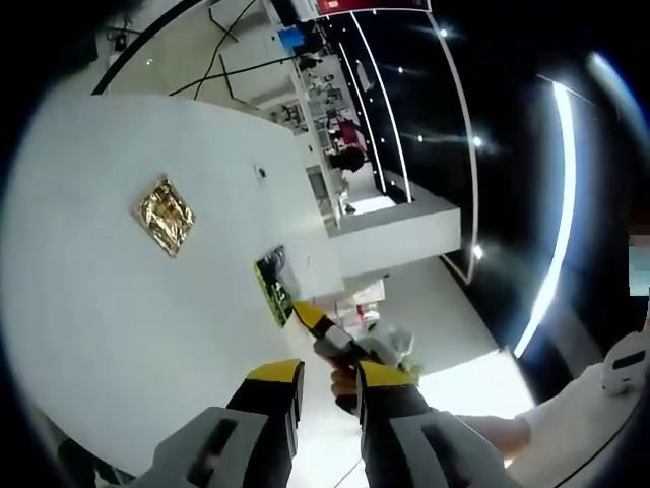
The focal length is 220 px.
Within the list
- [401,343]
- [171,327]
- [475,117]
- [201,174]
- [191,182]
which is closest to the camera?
[171,327]

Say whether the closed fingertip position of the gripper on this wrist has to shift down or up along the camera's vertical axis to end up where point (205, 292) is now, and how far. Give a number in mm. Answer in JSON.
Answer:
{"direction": "up", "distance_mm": 23}

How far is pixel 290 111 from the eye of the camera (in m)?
3.430

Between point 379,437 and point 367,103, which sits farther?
point 367,103

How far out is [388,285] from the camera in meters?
3.604

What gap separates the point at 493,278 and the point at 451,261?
40.70 inches

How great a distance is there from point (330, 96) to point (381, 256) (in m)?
4.219

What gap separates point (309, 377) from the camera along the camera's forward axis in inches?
15.98

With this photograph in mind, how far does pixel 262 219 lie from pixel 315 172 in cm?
305.5

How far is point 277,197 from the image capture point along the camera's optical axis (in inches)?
19.79

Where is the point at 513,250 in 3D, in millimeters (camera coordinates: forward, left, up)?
(1975, -2254, 189)

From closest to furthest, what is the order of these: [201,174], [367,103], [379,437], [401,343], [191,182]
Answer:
1. [379,437]
2. [191,182]
3. [201,174]
4. [401,343]
5. [367,103]

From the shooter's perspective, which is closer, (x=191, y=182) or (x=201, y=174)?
(x=191, y=182)

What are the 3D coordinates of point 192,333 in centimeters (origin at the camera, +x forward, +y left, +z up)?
(16.0, 12.9, -6.3)

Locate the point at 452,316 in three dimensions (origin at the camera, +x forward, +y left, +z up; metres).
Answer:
(2.787, -1.782, -0.758)

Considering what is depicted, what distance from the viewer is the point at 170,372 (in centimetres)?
11.8

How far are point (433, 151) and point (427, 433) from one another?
4121 millimetres

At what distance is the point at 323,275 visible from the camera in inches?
32.47

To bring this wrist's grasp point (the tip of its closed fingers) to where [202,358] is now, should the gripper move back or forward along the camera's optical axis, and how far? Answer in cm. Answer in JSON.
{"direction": "forward", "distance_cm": 3.7}

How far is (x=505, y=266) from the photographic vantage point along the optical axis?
218.1cm

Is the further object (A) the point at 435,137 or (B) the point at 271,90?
(A) the point at 435,137

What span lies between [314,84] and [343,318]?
17.828ft

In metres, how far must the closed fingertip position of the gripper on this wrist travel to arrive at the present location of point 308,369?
0.339

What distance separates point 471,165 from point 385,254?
5.753 feet

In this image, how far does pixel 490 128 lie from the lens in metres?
1.596

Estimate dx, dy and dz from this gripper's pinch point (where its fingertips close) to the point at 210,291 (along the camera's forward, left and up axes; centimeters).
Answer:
(7.9, 12.9, 2.3)

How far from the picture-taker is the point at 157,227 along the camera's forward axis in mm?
142
